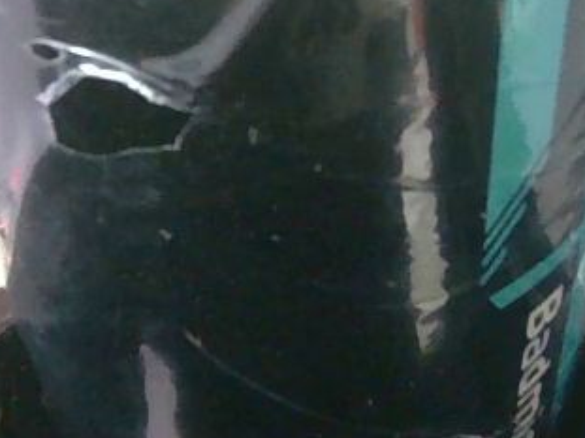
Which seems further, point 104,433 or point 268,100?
point 104,433

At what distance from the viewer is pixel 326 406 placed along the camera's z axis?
0.077 meters

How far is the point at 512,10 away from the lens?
0.058 m

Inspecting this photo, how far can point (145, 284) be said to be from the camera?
7.1cm

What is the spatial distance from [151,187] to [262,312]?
0.015 metres

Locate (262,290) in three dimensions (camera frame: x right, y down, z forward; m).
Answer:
(-0.002, 0.006, 0.069)

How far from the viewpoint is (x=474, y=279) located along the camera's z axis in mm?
72

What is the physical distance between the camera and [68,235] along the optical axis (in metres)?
0.072

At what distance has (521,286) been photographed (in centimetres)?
7.6

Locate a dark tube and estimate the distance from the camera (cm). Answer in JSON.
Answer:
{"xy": [284, 62], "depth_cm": 5.8}

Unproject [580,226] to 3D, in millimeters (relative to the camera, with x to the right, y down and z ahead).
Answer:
(28, 1, 78)

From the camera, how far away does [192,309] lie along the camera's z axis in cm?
7.1

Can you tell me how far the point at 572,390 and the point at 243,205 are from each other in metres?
0.052

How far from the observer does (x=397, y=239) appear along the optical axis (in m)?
0.067

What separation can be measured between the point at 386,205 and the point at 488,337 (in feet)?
0.066

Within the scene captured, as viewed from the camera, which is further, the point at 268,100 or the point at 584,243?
the point at 584,243
